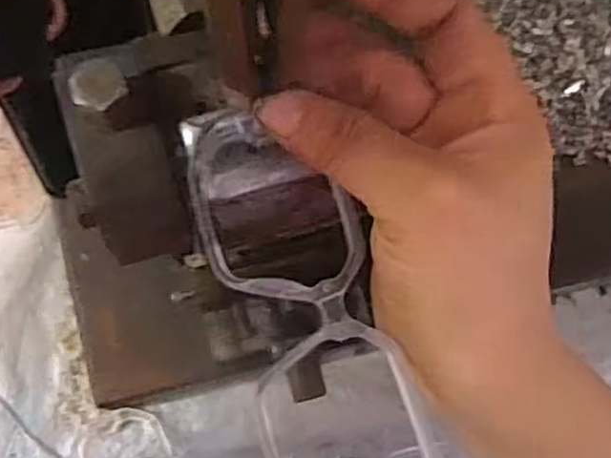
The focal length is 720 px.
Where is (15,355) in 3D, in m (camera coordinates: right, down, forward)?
(-0.179, 0.079, 0.437)

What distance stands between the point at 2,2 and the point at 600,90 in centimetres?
38.4

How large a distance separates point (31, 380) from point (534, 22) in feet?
1.21

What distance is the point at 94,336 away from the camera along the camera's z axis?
0.40 m

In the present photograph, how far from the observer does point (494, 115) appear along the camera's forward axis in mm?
233

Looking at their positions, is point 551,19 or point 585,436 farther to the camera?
point 551,19

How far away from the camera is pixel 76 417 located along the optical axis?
0.43 meters

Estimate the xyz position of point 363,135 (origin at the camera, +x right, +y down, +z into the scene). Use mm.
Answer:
(17, -27, 223)

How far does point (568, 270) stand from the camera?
0.44 meters

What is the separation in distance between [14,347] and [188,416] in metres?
0.12

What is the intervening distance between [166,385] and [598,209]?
0.27m

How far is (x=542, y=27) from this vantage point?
17.23 inches

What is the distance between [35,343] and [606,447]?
33.7 centimetres

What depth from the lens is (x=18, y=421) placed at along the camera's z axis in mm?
423

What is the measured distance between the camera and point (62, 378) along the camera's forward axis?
0.44 metres

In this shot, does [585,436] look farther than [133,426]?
No

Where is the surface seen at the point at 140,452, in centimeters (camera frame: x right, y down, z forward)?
(-10.1, 13.8, 42.6)

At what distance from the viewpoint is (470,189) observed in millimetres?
209

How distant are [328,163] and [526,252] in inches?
2.63

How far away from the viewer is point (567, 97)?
0.43 m
